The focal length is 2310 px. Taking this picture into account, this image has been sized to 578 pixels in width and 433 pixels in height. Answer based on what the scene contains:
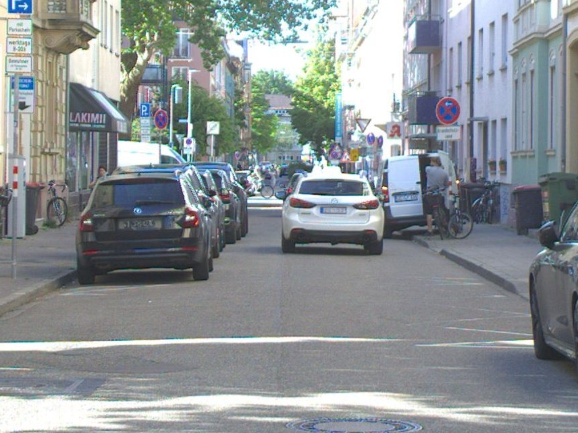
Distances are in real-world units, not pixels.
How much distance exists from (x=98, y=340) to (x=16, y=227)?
23.9 m

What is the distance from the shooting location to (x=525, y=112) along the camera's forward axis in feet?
204

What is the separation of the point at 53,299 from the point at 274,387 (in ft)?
37.6

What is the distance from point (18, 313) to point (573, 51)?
28428mm

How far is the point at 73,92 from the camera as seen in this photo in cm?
5584

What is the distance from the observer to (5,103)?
4501 cm

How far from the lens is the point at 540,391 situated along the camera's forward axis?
1563 cm

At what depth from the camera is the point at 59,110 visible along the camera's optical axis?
5303 centimetres

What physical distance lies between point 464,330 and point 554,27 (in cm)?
3047

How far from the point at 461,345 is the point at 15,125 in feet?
93.5

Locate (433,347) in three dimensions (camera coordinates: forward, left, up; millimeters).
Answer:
(19230, -1199, -1077)

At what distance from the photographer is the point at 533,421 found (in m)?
13.8

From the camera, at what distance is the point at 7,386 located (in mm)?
14960

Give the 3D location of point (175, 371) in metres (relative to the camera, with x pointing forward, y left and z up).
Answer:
(16.53, 0.81, -1.10)

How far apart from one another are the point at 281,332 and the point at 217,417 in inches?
274

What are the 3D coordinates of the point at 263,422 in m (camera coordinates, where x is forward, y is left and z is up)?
(13.26, 0.15, -1.17)

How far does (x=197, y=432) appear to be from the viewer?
12702 mm

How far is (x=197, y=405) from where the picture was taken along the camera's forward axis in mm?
13893
